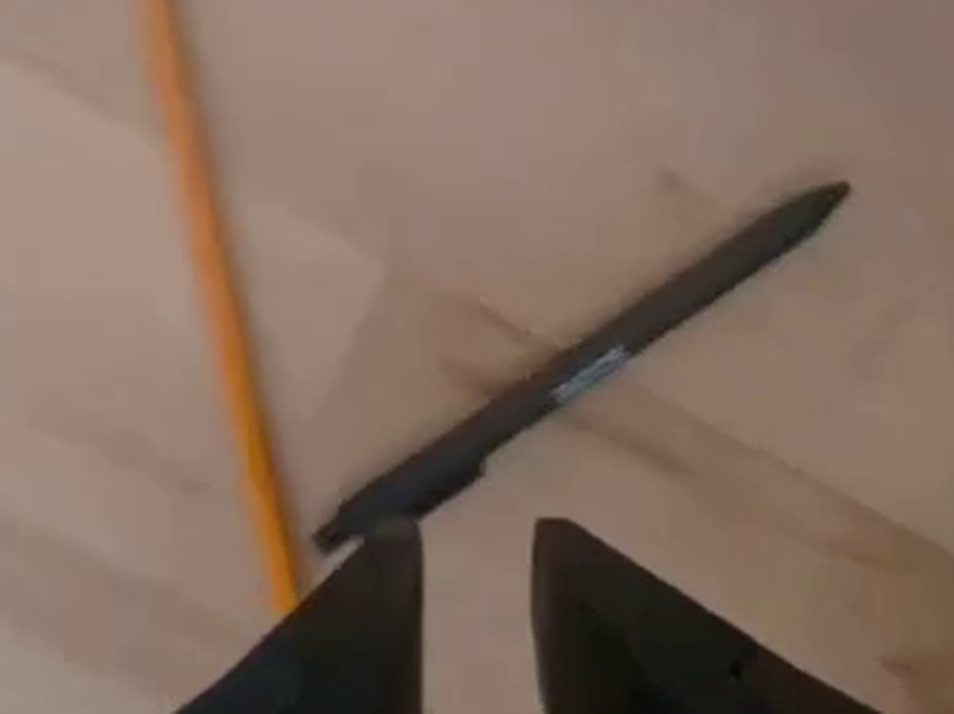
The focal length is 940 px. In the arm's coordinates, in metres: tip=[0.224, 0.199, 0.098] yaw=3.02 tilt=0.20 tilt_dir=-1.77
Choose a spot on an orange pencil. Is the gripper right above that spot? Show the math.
Orange pencil: at (221, 310)
Where the gripper would land: (422, 400)
Offset right in the image ≈ -0.045 m
Offset up in the image ≈ 0.021 m
Image right, in the arm's axes = (cos(yaw), sin(yaw)) = (cos(3.02), sin(3.02)) = (-0.993, 0.121)
Image up, in the arm's axes = (-sin(yaw), cos(yaw)) = (-0.121, -0.993)
Move = offset right × image right + offset up × image up = -0.045 × (-0.993, 0.121) + 0.021 × (-0.121, -0.993) = (0.042, -0.026) m
Target = tip + move = (0.224, 0.199) + (0.042, -0.026) = (0.266, 0.173) m
Length of the move = √(0.042² + (-0.026)²) = 0.049 m
Lined up (within 0.02 m)? 0.049 ≥ 0.02, so no
